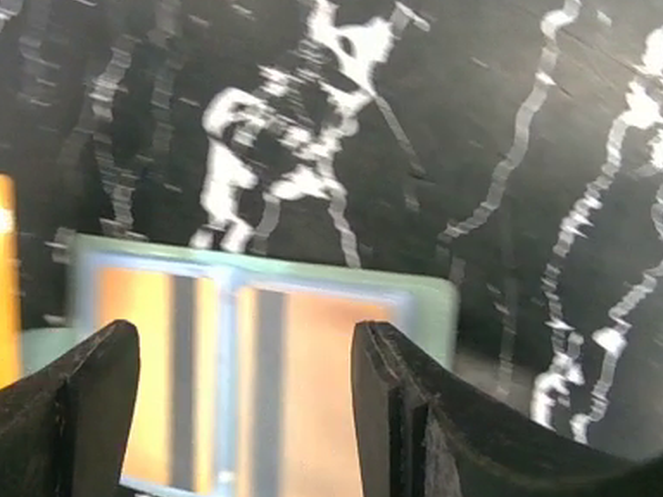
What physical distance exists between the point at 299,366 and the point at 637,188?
0.122m

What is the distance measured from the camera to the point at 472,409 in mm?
93

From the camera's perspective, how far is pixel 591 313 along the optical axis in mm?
215

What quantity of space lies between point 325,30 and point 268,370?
12.1 centimetres

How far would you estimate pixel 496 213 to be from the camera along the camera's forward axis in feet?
0.725

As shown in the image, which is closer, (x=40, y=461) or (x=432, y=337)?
(x=40, y=461)

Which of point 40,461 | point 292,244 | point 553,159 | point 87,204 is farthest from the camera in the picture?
point 87,204

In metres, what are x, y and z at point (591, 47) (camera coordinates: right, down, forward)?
(0.076, -0.059, 0.206)

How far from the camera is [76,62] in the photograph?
10.65 inches

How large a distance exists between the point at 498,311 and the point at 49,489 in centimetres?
16.9

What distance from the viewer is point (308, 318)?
0.236 metres

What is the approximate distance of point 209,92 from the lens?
25.1 centimetres

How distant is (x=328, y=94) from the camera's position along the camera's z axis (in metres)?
0.236

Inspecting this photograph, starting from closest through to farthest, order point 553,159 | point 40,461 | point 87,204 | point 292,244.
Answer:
point 40,461 < point 553,159 < point 292,244 < point 87,204

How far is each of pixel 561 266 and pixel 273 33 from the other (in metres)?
0.125

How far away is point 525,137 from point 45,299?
208 mm

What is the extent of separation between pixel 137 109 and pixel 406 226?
0.116m

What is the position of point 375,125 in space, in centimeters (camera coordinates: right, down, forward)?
(1.5, -4.2, 23.1)

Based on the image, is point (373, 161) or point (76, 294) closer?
point (373, 161)

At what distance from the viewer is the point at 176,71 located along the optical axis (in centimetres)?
25.5

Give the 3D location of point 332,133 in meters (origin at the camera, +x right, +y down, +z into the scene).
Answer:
(0.000, -0.040, 0.237)

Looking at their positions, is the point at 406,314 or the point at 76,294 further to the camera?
the point at 76,294

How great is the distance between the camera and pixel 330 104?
23.6cm
